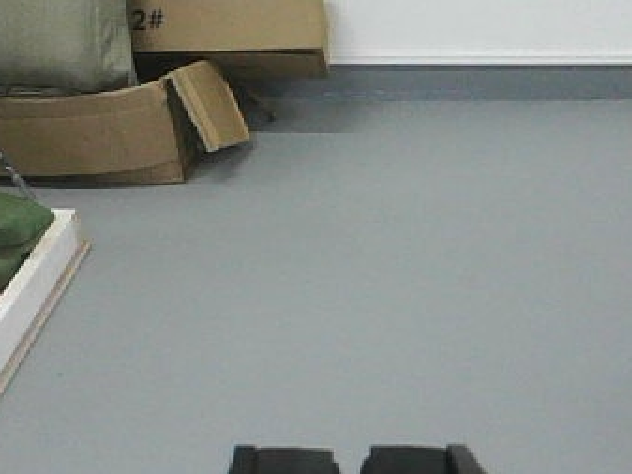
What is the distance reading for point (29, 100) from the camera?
2143 mm

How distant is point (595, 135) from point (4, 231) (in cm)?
148.2

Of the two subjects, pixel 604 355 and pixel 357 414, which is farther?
pixel 604 355

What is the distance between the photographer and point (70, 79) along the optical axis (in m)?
2.11

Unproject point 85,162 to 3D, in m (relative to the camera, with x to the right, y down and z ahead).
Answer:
(-0.540, -0.175, 2.221)

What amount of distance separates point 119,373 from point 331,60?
1337 mm

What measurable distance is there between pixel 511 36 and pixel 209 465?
5.367 feet

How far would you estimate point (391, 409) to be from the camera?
1.51m

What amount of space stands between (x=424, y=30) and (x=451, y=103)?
21.6 cm

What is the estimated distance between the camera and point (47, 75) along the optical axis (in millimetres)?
2102

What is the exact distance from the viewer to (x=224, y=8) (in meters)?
2.35

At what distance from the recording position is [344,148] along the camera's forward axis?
7.921 ft

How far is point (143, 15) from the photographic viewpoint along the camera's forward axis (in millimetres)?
2368

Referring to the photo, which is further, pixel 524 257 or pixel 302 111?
pixel 302 111

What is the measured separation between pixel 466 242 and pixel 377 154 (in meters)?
0.50

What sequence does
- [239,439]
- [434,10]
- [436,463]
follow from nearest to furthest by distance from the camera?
[436,463], [239,439], [434,10]

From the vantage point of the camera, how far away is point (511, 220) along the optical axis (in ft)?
6.73

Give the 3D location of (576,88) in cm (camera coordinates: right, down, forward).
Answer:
(73.5, -41.8, 262.6)

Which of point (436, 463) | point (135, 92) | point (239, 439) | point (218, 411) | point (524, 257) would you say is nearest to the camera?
point (436, 463)

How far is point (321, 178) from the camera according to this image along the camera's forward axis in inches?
89.24

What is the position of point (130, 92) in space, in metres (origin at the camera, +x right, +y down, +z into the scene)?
(-0.417, -0.325, 2.134)

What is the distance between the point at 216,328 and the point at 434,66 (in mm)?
1226

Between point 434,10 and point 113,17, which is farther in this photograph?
point 434,10
